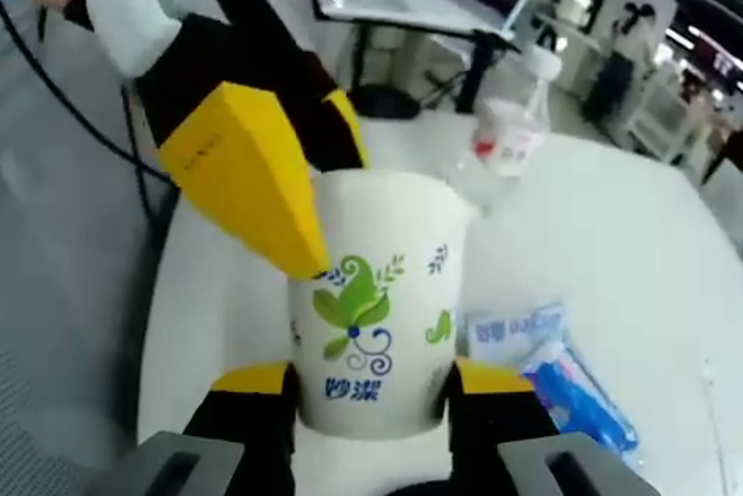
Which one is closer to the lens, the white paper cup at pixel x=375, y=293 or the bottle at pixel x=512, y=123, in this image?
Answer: the white paper cup
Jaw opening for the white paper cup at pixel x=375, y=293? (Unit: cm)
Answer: 5.3 cm
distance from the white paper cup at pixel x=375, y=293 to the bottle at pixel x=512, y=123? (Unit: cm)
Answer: 22.2 cm
